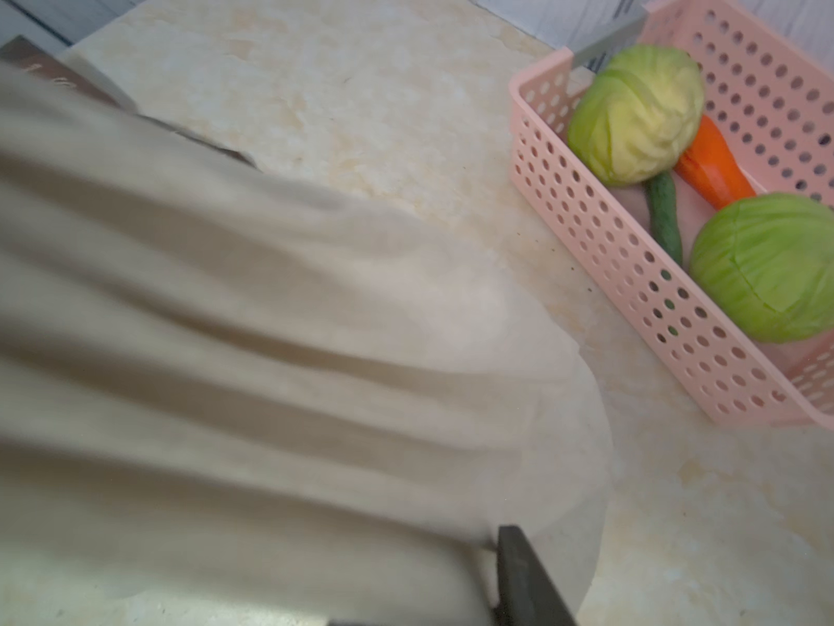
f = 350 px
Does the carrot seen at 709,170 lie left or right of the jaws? right
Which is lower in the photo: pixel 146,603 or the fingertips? pixel 146,603
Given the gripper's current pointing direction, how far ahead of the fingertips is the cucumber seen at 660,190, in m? 0.245
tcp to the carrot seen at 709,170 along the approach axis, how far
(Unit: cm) 25.7
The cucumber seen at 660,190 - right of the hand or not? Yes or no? yes
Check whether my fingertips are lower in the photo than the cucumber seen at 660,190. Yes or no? yes
